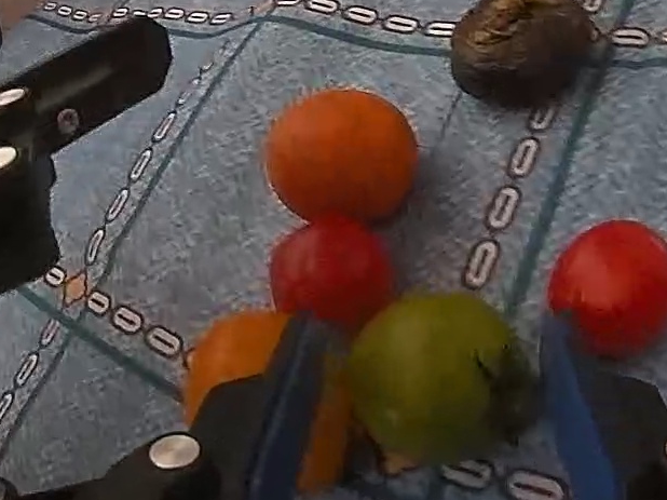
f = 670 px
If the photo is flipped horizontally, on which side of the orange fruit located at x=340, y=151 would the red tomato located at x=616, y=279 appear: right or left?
left
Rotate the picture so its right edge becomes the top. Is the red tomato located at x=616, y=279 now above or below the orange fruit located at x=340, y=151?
above
